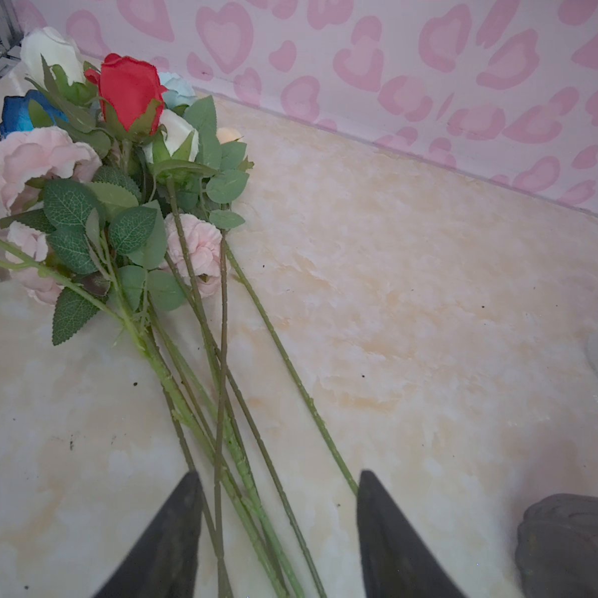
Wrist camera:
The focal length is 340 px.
> If you scanned the image starting at its right edge, which would you reach last, the dark blue bloom or the red rose at <128, 79>?
the dark blue bloom
> If only the left half of the picture were blacked out, would the dark blue bloom be mostly blacked out too?
yes
